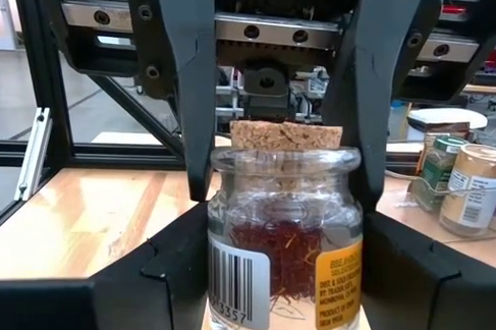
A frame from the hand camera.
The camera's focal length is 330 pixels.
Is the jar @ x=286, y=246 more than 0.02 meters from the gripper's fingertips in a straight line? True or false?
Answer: true
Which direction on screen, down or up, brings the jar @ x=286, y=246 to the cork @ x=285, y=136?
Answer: up
